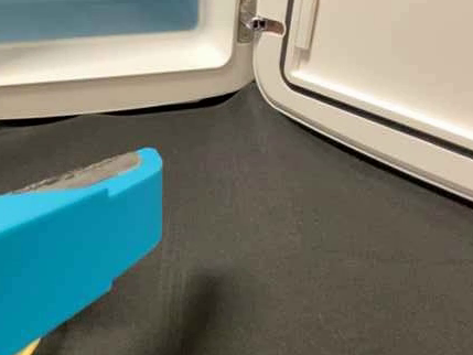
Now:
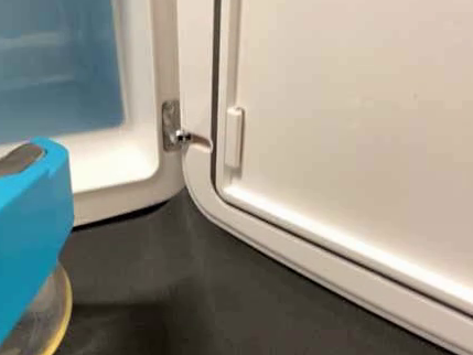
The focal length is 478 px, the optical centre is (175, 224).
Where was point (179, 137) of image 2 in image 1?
[254, 23]
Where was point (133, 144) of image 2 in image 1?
[206, 42]
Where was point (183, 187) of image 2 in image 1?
[252, 79]
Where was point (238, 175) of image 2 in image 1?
[307, 58]
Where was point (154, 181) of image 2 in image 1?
[224, 72]
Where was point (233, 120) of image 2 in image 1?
[308, 1]
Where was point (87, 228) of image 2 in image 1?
[161, 111]
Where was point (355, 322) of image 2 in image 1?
[404, 186]
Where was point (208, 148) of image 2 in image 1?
[281, 33]
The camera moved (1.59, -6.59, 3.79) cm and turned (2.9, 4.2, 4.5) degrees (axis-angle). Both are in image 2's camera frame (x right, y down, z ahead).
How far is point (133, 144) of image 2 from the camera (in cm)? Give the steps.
Match in image 1: (206, 42)
Lens distortion: small
Without the rotation = (206, 42) rotated by (-2.9, -4.2, -4.5) degrees = (158, 69)
Disparity in y = 69 - 144 = -75 px
Pixels from centre = 69 - 224 = -155 px
Depth = (focal length × move down - pixels from centre × move ahead) / disparity = (478 × (-6.59) - (-155) × 3.79) / (-75) = (-3150.02 - (-587.45)) / (-75) = -2562.57 / (-75) = 34.2 cm
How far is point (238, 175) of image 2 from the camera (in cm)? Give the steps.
Match in image 1: (307, 58)
Lens distortion: small
Without the rotation = (307, 58) rotated by (-2.9, -4.2, -4.5) degrees = (256, 79)
Disparity in y = 79 - 175 = -96 px
Pixels from centre = 79 - 224 = -145 px
Depth = (focal length × move down - pixels from centre × move ahead) / disparity = (478 × (-6.59) - (-145) × 3.79) / (-96) = (-3150.02 - (-549.55)) / (-96) = -2600.47 / (-96) = 27.1 cm
